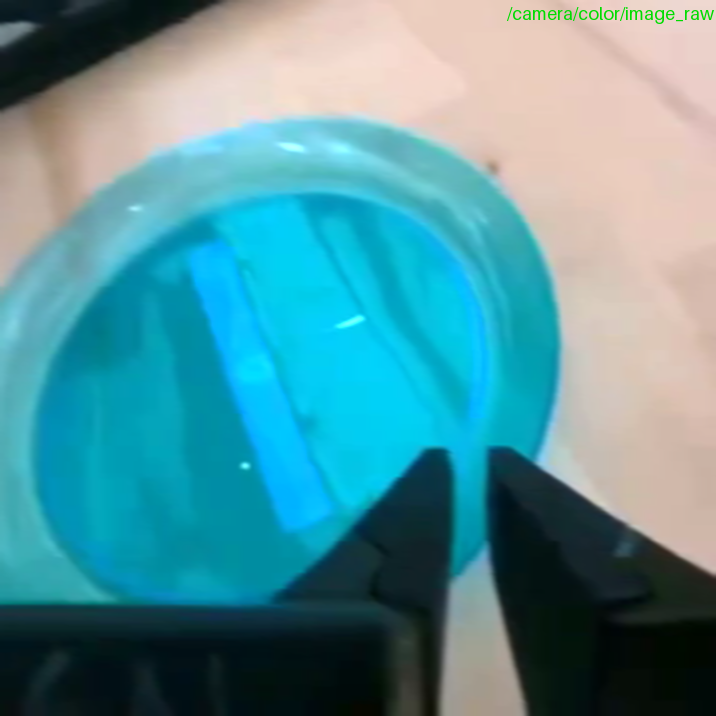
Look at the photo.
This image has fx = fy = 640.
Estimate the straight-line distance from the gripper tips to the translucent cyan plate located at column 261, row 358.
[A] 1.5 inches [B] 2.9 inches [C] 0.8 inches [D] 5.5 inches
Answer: B
